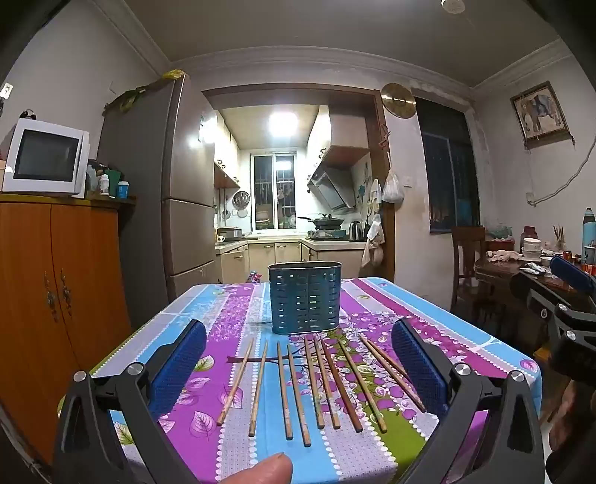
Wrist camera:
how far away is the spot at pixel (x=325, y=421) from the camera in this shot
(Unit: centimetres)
21.8 cm
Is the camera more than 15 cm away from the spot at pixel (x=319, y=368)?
yes
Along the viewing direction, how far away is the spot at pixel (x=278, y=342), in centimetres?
42.7 cm
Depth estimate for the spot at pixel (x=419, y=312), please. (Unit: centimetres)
52.0 cm
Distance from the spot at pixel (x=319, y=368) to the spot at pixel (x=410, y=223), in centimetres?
164.4 cm
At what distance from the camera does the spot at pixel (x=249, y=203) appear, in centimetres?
370.4 cm
